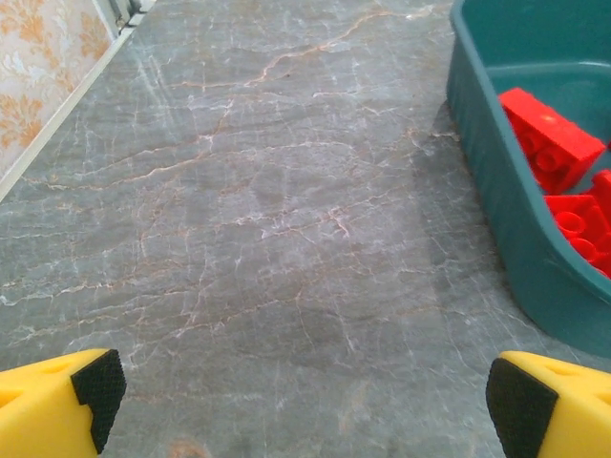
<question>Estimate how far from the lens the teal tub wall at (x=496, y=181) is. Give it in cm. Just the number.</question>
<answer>18.6</answer>
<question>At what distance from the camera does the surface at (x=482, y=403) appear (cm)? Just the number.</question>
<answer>16.5</answer>
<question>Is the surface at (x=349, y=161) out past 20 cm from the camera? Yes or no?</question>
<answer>Yes.</answer>
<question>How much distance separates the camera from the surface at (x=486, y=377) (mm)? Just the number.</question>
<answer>171</answer>
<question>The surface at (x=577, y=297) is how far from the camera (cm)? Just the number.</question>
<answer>13.9</answer>
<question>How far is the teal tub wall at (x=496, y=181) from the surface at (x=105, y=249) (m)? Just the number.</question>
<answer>0.220</answer>
